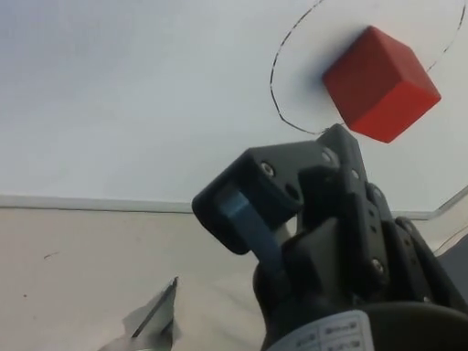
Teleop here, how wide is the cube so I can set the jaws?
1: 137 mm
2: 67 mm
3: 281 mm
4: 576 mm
2
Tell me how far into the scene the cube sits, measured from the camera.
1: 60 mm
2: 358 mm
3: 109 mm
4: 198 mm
2
